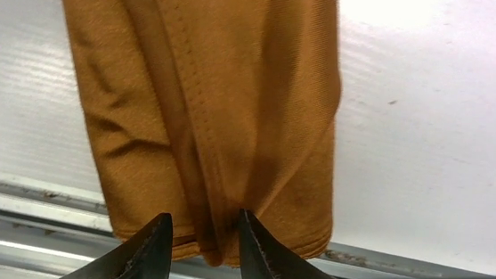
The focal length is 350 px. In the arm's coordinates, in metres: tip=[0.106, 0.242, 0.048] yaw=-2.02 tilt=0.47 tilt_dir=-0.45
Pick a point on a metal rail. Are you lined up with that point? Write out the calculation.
Metal rail: at (2, 227)
Where the gripper would land: (205, 215)
Error right in the image ≈ -0.108 m
Error up in the image ≈ -0.019 m
Image right, in the arm's axes = (cos(yaw), sin(yaw)) = (cos(-2.02), sin(-2.02)) = (-0.434, -0.901)
Image up, in the arm's axes = (-sin(yaw), cos(yaw)) = (0.901, -0.434)
Move = error right × image right + error up × image up = -0.108 × (-0.434, -0.901) + (-0.019) × (0.901, -0.434) = (0.030, 0.106) m
Goal = tip + move = (0.106, 0.242) + (0.030, 0.106) = (0.136, 0.348) m
Distance to move = √(0.030² + 0.106²) = 0.110 m
Lined up (within 0.02 m)? 0.110 ≥ 0.02, so no
